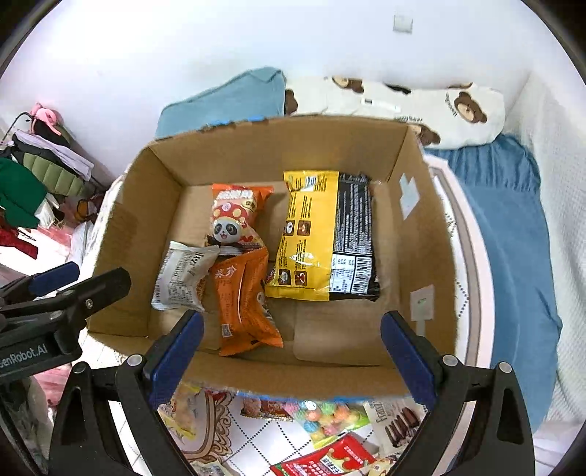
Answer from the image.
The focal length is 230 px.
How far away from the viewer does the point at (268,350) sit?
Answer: 0.227 metres.
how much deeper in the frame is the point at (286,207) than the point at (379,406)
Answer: 0.091 metres.
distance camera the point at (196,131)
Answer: 0.229 metres.
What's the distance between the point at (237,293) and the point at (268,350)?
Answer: 0.071 metres.
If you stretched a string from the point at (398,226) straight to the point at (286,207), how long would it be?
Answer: 0.141 metres.
